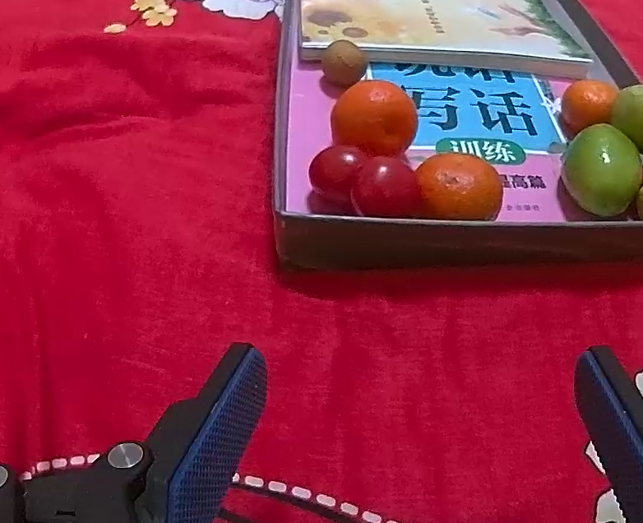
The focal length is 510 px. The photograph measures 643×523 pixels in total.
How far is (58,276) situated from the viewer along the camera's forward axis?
0.677 feet

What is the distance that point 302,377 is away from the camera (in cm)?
19.1

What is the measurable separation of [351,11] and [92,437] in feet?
0.962

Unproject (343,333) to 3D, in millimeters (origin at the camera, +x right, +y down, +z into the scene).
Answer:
(8, 29, 202)

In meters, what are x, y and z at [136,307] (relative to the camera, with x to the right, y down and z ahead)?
(-0.077, 0.020, 0.201)

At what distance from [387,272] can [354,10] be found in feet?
0.658

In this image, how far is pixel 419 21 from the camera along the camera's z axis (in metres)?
0.312

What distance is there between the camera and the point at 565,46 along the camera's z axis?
0.305m

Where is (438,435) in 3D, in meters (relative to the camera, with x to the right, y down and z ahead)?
(0.042, 0.067, 0.181)

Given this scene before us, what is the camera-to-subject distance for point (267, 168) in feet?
0.805

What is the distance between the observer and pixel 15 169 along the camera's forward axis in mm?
244

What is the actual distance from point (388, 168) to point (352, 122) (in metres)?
0.039

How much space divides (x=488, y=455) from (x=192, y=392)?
11.4 cm

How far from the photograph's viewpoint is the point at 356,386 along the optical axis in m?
0.190

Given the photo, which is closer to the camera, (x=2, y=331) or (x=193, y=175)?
(x=2, y=331)

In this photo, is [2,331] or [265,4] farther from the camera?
[265,4]

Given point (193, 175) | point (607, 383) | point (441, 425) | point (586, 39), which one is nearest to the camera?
point (607, 383)

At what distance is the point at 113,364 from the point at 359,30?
24.0 cm

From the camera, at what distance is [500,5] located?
1.120ft

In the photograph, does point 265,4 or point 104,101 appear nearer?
point 104,101

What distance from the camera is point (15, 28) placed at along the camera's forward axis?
297 mm

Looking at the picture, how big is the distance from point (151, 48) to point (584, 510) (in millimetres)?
331

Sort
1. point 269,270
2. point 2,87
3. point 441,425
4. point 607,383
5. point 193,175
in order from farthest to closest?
point 2,87
point 193,175
point 269,270
point 441,425
point 607,383
